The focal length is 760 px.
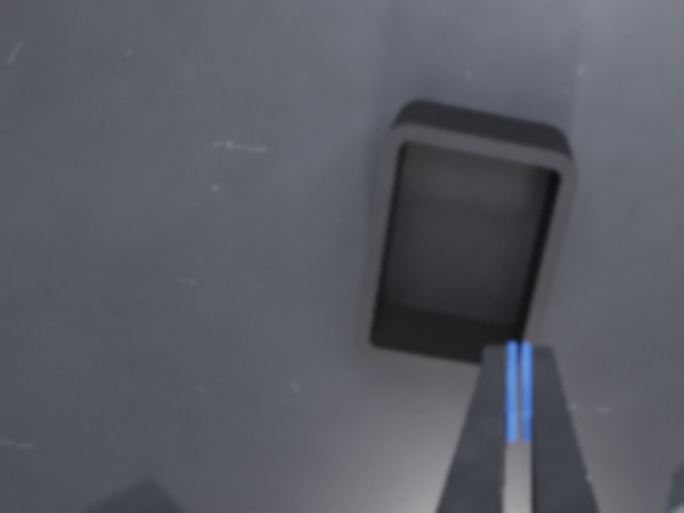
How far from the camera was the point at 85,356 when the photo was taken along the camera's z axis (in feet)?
1.175

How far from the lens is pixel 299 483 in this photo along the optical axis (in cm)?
36.6

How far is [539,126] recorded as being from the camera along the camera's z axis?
0.893 ft

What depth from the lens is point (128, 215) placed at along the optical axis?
32.7 centimetres

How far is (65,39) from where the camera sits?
0.303m

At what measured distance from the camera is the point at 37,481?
391mm
